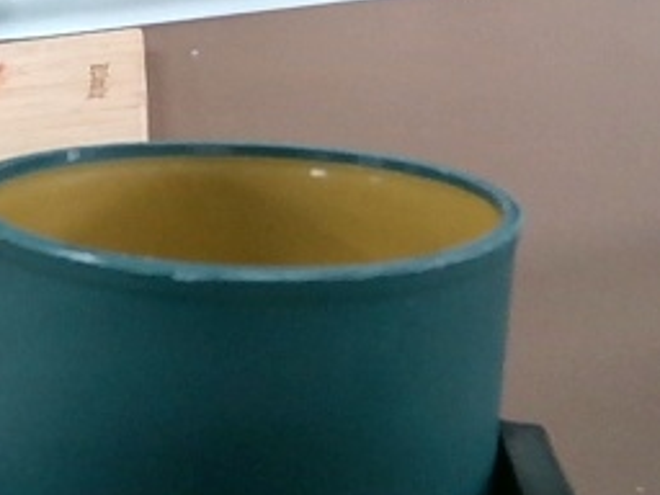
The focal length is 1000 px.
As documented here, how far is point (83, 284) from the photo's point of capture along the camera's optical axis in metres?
0.100

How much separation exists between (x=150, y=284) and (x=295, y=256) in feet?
0.174

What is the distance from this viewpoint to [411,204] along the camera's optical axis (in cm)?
14.5

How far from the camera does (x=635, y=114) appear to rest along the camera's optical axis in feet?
1.509

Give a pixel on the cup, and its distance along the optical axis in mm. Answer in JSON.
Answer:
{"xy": [233, 439], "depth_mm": 102}

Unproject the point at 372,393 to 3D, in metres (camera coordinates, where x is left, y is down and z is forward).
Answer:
(-0.004, 0.015, 0.105)

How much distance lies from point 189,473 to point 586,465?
160 mm

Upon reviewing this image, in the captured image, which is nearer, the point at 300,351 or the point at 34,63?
the point at 300,351

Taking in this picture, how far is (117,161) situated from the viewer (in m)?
0.143

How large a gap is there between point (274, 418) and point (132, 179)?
0.180 feet

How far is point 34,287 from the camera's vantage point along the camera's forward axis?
0.339 ft

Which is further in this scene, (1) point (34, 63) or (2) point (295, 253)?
(1) point (34, 63)

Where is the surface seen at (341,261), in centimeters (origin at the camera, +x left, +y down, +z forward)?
(-0.2, 0.2, 14.9)

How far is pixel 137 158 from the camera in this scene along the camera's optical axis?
14.4 cm

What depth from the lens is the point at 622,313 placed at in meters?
0.303

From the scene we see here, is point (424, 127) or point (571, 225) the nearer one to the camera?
point (571, 225)

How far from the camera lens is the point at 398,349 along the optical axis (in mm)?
105
